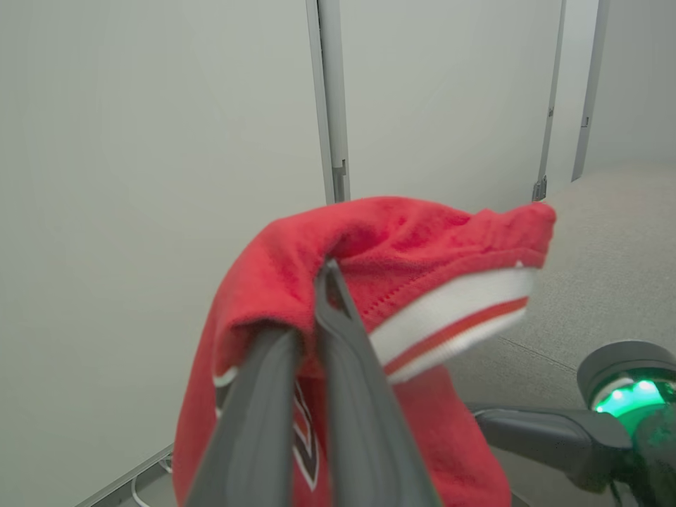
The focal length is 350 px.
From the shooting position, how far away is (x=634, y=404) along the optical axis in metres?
0.135

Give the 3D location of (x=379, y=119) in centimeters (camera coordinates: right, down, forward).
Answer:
(9.4, -30.8, 78.3)

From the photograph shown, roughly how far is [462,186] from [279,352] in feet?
3.773

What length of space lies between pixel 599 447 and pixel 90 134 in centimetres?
56.5

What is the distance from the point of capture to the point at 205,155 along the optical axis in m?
0.540

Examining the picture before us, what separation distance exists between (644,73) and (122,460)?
1830mm

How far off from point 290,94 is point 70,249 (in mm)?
435

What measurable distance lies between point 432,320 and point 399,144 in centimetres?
82.3

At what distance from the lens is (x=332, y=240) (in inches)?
3.82

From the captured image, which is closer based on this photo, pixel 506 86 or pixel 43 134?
pixel 43 134

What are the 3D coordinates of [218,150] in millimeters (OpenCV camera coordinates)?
(-197, -171, 552)

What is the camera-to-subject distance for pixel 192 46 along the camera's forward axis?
1.573ft

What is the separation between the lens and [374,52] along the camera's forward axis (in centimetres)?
71.6

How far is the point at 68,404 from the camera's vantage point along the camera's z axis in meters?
0.503

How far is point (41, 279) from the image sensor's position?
436 millimetres

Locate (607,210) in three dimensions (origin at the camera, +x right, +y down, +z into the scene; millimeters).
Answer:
(537, -85, 700)

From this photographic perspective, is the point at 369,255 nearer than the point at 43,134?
Yes

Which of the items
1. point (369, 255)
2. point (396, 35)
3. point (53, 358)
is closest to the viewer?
point (369, 255)

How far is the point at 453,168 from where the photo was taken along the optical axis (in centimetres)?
104.8

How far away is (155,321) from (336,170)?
46.1cm

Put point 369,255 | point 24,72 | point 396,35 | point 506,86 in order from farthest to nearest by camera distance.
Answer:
point 506,86, point 396,35, point 24,72, point 369,255

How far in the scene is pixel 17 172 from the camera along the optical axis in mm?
387

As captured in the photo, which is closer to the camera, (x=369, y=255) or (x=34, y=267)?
(x=369, y=255)
